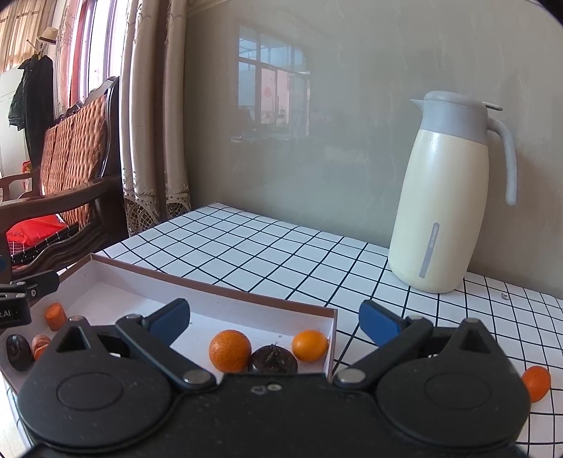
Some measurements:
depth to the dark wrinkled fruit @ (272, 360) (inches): 7.9
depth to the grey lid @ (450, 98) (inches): 9.3
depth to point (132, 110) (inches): 20.3
